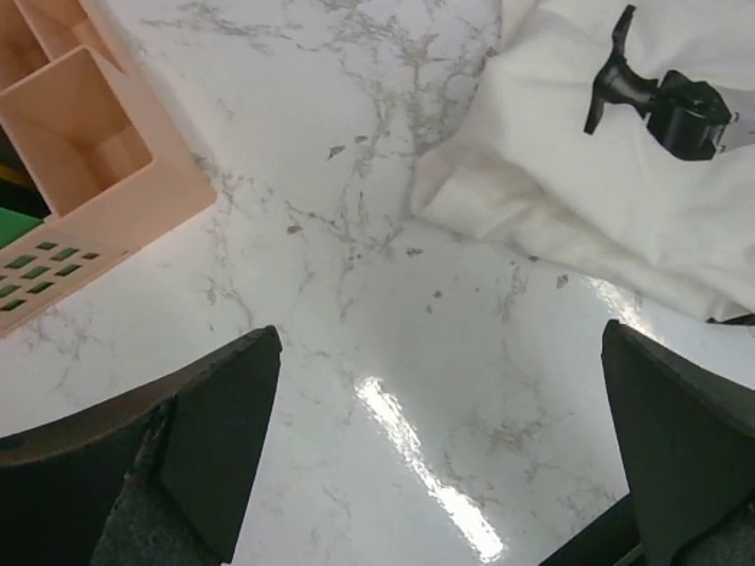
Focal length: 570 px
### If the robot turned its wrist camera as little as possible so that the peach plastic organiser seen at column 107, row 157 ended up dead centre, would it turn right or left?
left

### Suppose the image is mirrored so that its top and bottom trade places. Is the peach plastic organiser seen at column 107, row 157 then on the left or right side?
left

